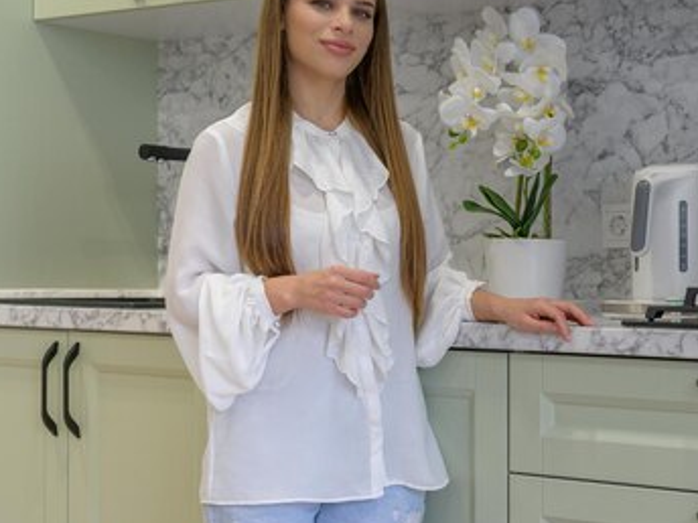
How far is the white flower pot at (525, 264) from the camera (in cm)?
237.5
